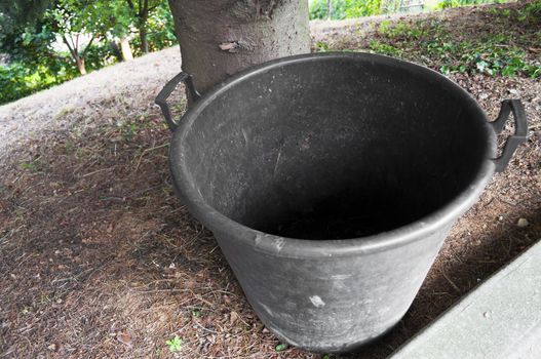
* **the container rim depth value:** 0.834 m
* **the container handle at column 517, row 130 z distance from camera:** 0.923 m
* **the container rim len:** 0.457 m
